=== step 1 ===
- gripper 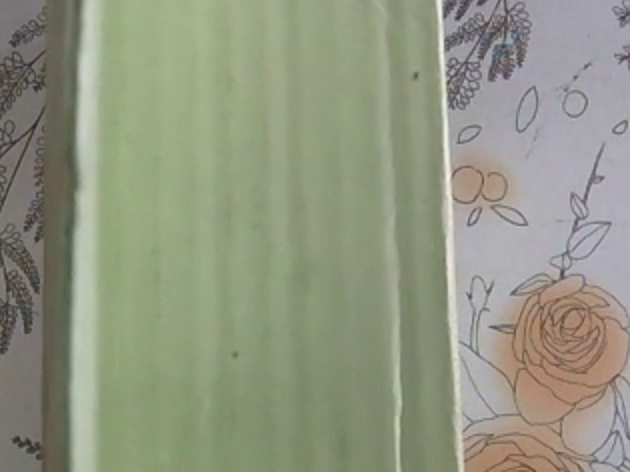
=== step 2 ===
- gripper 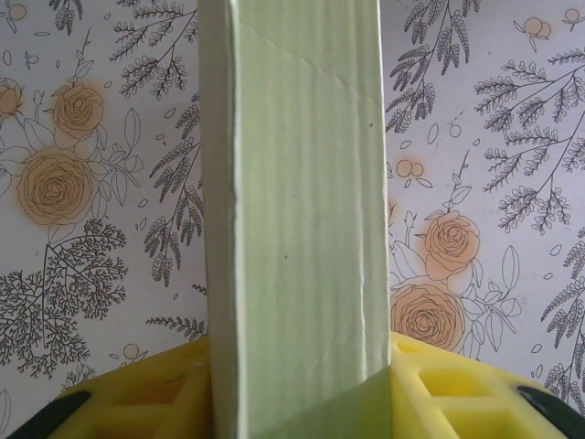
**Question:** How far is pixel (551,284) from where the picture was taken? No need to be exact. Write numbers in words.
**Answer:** one hundred sixty-nine millimetres

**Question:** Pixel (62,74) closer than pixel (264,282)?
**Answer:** no

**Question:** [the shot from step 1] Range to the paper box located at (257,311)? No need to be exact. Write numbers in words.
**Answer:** seventy-two millimetres

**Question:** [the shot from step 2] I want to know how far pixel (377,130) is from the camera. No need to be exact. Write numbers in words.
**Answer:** seventy-five millimetres

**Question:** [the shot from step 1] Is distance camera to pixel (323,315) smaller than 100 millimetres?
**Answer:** yes

